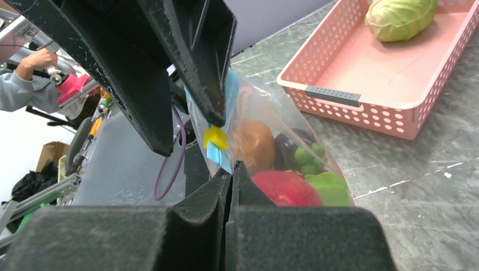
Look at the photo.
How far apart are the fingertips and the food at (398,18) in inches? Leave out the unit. 15.7
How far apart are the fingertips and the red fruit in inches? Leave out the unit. 1.8
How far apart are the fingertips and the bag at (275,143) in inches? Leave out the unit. 1.8
